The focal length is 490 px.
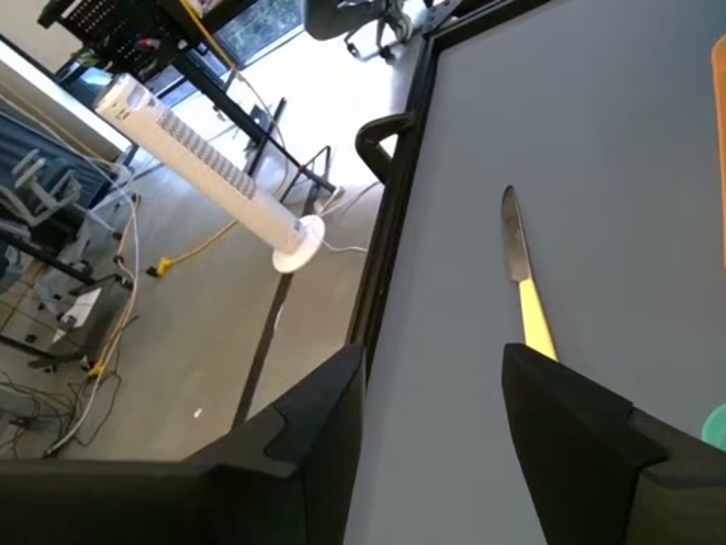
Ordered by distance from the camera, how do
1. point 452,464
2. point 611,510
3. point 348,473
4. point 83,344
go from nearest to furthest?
point 611,510 → point 348,473 → point 452,464 → point 83,344

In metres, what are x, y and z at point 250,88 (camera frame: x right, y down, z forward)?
(-0.752, -1.232, 3.328)

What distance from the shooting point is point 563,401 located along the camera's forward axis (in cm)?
7.5

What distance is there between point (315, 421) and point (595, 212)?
340 mm

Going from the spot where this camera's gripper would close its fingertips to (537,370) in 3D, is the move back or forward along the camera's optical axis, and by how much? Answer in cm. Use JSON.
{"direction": "back", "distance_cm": 2.0}

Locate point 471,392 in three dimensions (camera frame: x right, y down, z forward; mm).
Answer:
(76, 84, 337)

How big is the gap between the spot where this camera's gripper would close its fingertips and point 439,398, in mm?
255

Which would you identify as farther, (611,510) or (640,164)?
(640,164)

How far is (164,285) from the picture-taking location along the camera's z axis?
109.66 inches

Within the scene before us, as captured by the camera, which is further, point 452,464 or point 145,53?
point 145,53

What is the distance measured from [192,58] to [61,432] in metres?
1.983

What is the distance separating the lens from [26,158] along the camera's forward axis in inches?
138.09

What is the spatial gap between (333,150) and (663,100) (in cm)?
215.8

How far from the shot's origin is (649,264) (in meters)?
0.307

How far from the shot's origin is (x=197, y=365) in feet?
7.059

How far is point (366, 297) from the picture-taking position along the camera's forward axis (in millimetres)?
434

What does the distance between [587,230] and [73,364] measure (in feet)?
10.359

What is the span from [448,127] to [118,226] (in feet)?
12.267

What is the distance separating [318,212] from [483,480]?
1.976 meters

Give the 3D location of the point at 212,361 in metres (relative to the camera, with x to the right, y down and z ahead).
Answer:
(-0.635, 0.375, 2.100)

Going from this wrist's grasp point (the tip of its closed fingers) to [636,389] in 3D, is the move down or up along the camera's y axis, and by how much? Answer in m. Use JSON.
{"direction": "down", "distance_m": 0.047}

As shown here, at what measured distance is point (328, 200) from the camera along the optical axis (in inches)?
87.40

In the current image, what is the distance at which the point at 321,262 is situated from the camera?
2005mm

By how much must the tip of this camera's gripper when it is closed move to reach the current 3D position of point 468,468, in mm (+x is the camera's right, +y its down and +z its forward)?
(52, 106, 201)

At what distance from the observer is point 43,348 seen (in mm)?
3040

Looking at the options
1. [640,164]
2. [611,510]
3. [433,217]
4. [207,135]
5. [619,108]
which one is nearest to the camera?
[611,510]
